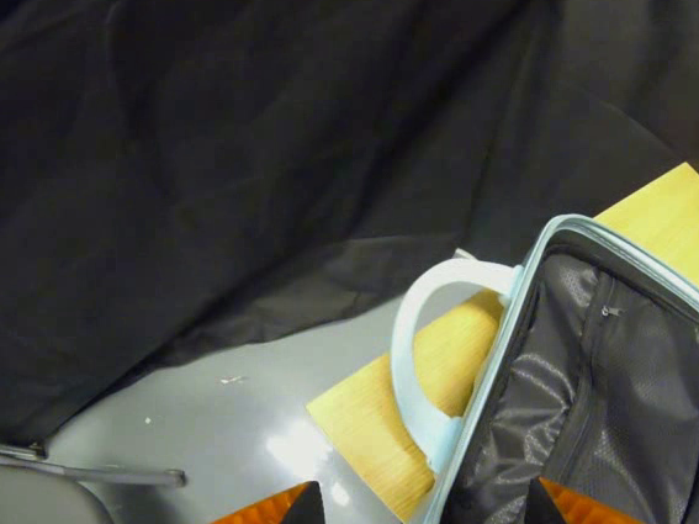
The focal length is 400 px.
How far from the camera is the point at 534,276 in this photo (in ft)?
0.820

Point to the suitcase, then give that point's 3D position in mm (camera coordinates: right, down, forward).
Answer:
[604,413], at (168, 110, 203)

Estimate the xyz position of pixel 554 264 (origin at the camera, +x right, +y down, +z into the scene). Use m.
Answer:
(0.162, -0.003, 0.287)

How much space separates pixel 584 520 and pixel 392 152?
0.682 meters

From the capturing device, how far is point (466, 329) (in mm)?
280

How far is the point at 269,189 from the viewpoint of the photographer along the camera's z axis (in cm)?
57.0

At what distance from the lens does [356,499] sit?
77.8 centimetres

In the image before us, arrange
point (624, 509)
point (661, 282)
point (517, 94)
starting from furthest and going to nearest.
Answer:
point (517, 94) > point (661, 282) > point (624, 509)

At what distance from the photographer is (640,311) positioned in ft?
0.864

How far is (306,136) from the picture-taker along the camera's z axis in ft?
1.738

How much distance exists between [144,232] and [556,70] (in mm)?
766

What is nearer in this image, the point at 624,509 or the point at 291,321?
the point at 624,509

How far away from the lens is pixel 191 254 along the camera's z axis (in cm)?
57.1

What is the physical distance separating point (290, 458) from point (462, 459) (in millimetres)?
796

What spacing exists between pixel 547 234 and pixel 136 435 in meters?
1.068

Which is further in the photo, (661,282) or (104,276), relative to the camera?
(104,276)

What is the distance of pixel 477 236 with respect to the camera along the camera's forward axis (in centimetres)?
107.4

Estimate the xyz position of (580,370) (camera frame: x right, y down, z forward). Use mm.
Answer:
(156, 80, 225)
